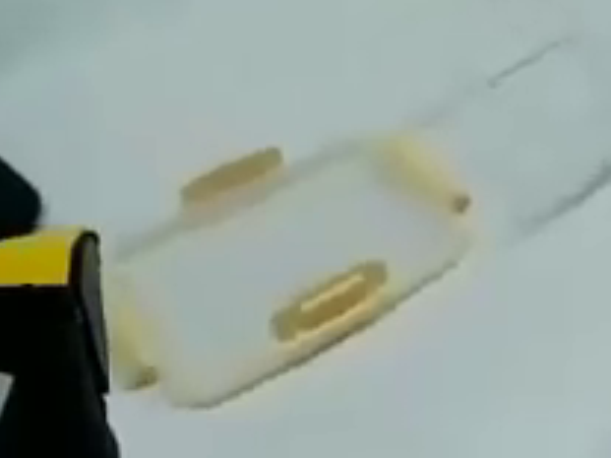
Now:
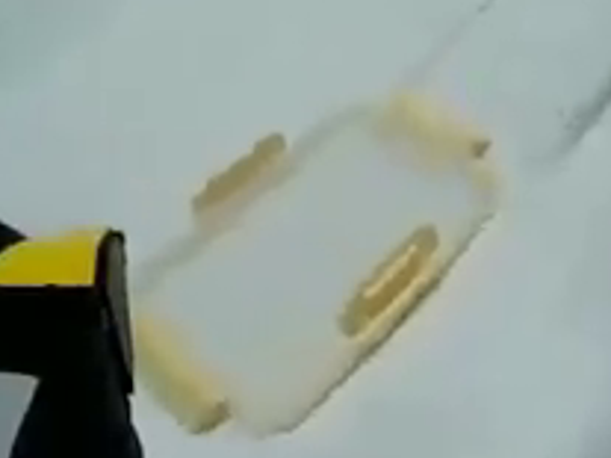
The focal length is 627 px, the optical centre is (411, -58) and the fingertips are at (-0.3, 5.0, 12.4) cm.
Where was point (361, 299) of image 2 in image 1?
[297, 311]
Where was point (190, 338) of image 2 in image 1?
[142, 305]
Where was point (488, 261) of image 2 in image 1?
[437, 306]
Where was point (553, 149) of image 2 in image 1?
[537, 215]
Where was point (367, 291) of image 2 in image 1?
[304, 304]
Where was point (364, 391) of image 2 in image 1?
[291, 389]
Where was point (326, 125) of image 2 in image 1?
[330, 151]
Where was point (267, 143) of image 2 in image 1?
[264, 154]
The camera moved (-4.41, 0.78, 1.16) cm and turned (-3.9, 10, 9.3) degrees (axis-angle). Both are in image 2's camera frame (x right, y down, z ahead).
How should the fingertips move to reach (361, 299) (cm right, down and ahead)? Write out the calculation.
In image 1: (297, 311)
Lens distortion: large, but it mostly cancels out here
Corrected for the turn = (297, 311) rotated by (3.9, -10, -9.3) degrees = (246, 291)
Shift in x = 246 - 361 = -115 px
Pixels from centre = 246 - 411 = -165 px
Depth = (focal length * move right - pixels from centre * move ahead) / shift = (627 * (-4.41) - (-165) * 1.16) / (-115) = (-2765.07 - (-191.4)) / (-115) = -2573.67 / (-115) = 22.4 cm
Right of the camera ≈ -2.0 cm
Down from the camera ≈ 14.5 cm
From the fingertips = (right, down, depth) - fingertips = (-2.0, 14.5, 22.4) - (-0.3, 5.0, 12.4) = (-1.7, 9.5, 10.0) cm
Between the fingers? no
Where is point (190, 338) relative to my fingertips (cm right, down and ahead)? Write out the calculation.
In image 1: (142, 305)
Lens distortion: large, but it mostly cancels out here
Corrected for the turn = (142, 305) rotated by (3.9, -10, -9.3) degrees = (80, 327)
Shift in x = 80 - 190 = -110 px
Pixels from centre = 80 - 411 = -331 px
Depth = (focal length * move right - pixels from centre * move ahead) / shift = (627 * (-4.41) - (-331) * 1.16) / (-110) = (-2765.07 - (-383.96)) / (-110) = -2381.11 / (-110) = 21.6 cm
Right of the camera ≈ -9.5 cm
Down from the camera ≈ 16.8 cm
From the fingertips = (right, down, depth) - fingertips = (-9.5, 16.8, 21.6) - (-0.3, 5.0, 12.4) = (-9.2, 11.8, 9.2) cm
Between the fingers? no
